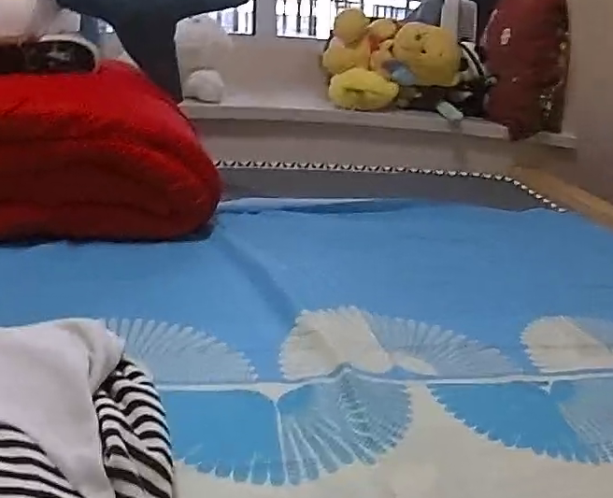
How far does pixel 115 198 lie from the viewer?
3.307 feet

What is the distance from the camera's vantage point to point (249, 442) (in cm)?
55.5

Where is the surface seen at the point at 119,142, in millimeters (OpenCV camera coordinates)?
(-261, -157, 968)

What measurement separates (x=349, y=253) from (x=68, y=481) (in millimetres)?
688

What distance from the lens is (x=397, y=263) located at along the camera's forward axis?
1023mm

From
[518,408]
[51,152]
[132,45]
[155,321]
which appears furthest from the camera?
[132,45]

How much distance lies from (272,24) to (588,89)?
1142mm

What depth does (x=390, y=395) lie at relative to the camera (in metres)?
0.653

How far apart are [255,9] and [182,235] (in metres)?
1.500

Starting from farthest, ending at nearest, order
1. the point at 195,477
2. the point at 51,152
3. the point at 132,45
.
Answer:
1. the point at 132,45
2. the point at 51,152
3. the point at 195,477

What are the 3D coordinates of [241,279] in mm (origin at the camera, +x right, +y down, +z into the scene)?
(-85, 40, 915)

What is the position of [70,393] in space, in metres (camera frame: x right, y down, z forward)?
(-0.162, 0.098, 0.454)

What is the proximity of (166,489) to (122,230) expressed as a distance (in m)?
0.650

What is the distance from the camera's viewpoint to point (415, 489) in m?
0.513

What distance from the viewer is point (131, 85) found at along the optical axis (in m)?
1.068

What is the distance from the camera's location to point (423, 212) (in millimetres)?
1310

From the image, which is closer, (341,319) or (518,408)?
(518,408)

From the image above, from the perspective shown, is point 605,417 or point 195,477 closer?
point 195,477

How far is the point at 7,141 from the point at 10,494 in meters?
0.675

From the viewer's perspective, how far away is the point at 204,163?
1.048 m

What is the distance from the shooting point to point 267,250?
3.331ft

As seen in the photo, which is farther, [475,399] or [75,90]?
[75,90]

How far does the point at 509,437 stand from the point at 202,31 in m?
1.223
